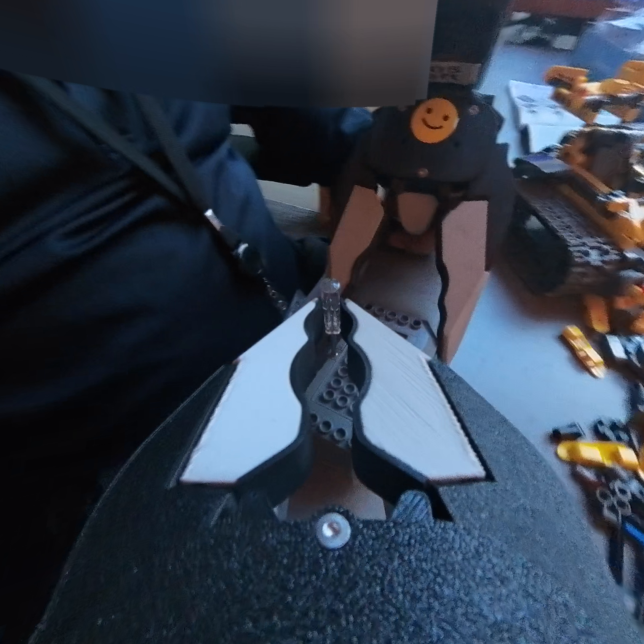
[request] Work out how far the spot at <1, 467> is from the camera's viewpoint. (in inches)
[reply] about 9.5 in
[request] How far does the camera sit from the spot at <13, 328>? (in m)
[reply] about 0.194 m
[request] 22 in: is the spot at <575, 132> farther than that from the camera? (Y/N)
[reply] N
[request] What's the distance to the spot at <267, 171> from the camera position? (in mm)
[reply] about 427 mm
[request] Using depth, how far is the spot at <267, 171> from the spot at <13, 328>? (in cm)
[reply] about 33.1 cm
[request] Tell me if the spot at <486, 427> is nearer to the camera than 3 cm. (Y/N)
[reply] N
